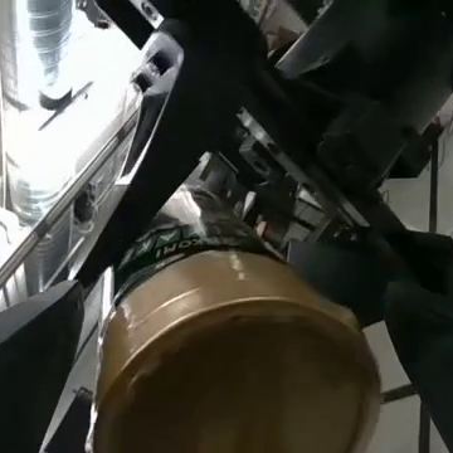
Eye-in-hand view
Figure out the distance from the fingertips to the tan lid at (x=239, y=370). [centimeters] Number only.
3.1
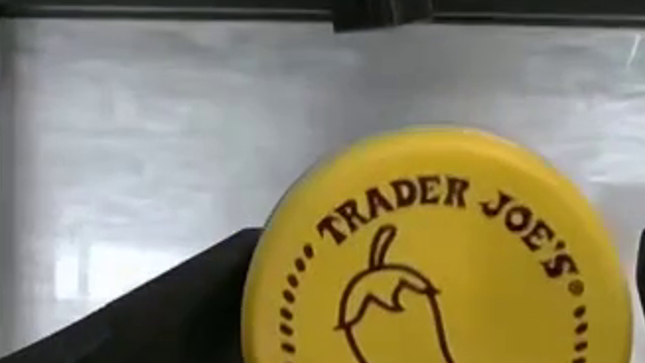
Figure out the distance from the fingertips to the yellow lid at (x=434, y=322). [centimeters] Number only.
3.5
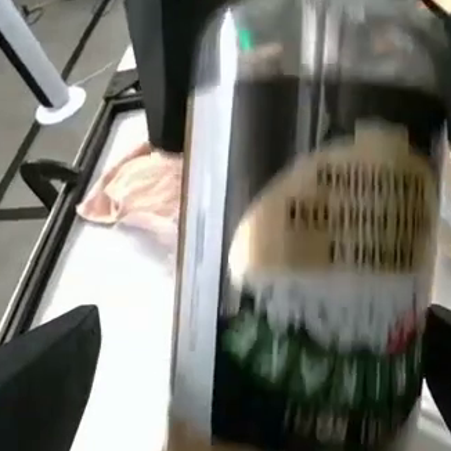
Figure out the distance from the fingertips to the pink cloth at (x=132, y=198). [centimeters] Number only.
36.7
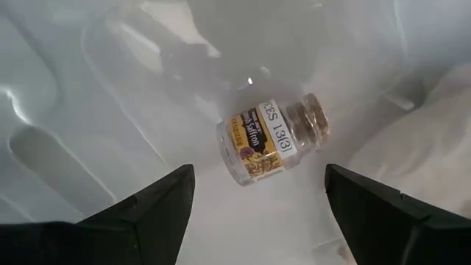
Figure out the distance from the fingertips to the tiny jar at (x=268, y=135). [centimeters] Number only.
2.1
